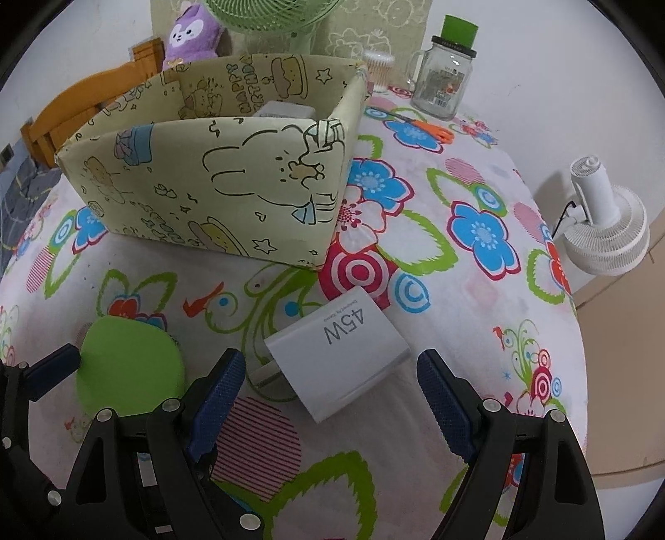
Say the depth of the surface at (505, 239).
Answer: The surface at (505, 239) sits about 19.9 cm away.
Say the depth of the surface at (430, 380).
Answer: The surface at (430, 380) sits about 9.8 cm away.
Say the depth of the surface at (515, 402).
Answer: The surface at (515, 402) sits about 12.7 cm away.
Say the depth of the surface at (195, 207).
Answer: The surface at (195, 207) sits about 11.6 cm away.
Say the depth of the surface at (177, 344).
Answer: The surface at (177, 344) sits about 12.9 cm away.
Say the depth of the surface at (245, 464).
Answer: The surface at (245, 464) sits about 10.3 cm away.
